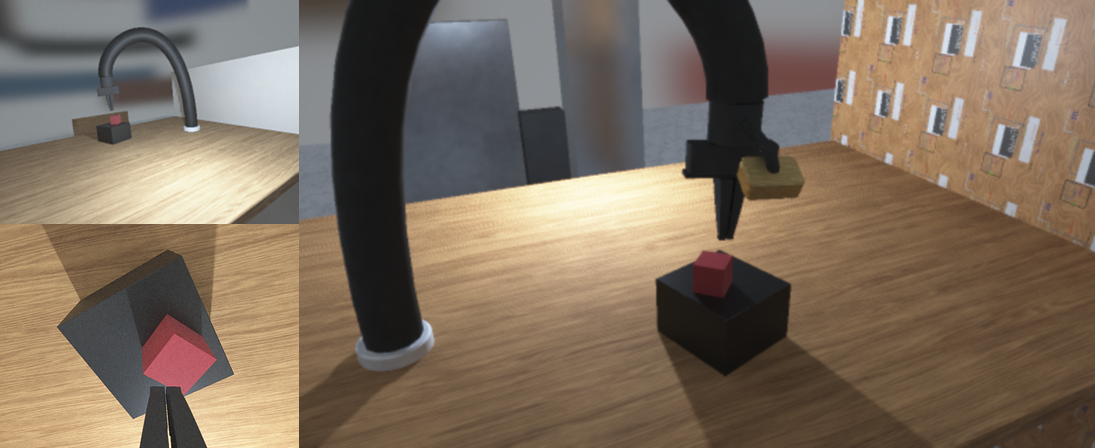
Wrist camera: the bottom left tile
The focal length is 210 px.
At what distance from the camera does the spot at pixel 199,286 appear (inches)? 10.1 in, roughly.
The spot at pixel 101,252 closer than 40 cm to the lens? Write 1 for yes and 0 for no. 1
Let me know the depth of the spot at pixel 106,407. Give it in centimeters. 33.5 cm, roughly.
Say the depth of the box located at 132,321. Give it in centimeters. Roughly 18.2 cm.
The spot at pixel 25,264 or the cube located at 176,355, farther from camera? The spot at pixel 25,264 is the farther one.
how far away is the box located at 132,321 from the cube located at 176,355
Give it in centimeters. Looks like 5.3 cm.
